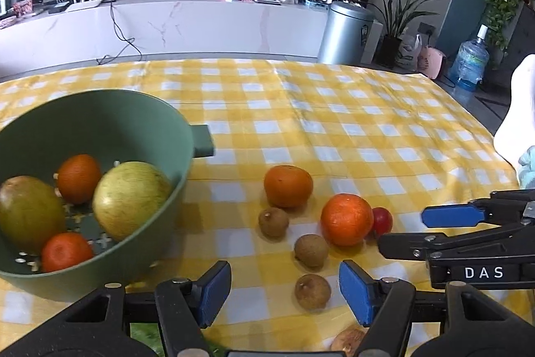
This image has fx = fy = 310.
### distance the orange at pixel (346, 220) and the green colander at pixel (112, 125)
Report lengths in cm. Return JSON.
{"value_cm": 23}

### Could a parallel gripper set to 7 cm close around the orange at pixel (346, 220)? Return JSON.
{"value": true}

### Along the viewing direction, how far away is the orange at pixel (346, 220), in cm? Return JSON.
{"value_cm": 25}

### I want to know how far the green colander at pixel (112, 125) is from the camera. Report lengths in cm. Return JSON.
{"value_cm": 26}

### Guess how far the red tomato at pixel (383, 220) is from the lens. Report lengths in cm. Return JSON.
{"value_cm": 27}

